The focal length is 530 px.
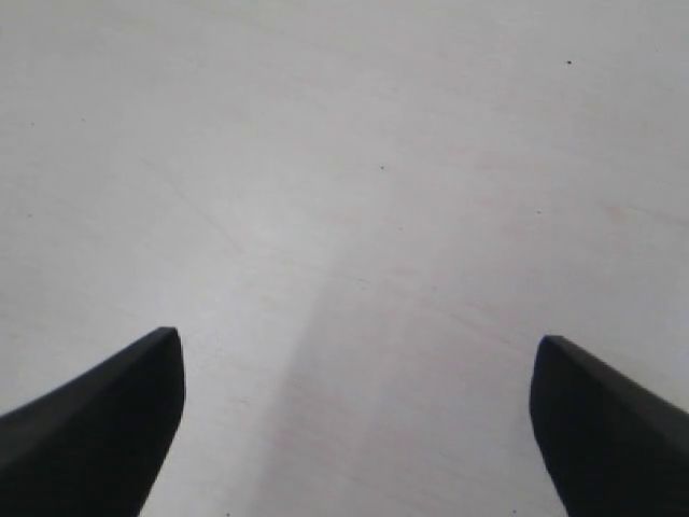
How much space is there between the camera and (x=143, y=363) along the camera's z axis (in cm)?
9.9

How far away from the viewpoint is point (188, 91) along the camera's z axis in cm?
22.1

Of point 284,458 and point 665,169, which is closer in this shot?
point 284,458

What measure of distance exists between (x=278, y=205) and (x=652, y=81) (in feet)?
0.550

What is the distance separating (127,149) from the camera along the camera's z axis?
21.6 centimetres

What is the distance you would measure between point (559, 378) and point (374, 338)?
100 mm

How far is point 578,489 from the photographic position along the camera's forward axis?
3.90 inches

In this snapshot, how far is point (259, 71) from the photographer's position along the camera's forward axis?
22.4cm

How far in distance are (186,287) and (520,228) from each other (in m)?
0.132

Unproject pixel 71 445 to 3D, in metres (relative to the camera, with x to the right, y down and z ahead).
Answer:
(-0.038, 0.030, 0.076)

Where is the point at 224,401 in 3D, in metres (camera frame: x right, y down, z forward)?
(-0.044, 0.061, 0.195)

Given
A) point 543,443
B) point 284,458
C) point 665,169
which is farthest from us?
point 665,169

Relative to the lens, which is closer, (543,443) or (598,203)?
(543,443)

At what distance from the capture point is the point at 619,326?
0.202 metres

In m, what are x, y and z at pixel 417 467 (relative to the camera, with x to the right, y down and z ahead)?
(0.026, 0.083, 0.191)

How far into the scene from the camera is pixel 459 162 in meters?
0.215

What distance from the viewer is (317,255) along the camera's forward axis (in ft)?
0.678

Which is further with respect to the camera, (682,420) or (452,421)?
(452,421)

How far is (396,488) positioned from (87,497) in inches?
5.22

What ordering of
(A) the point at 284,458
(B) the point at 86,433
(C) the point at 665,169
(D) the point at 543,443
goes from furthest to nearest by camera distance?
(C) the point at 665,169, (A) the point at 284,458, (D) the point at 543,443, (B) the point at 86,433

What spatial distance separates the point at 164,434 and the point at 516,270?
14.4 centimetres

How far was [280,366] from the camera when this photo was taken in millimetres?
198

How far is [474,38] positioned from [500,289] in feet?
0.353
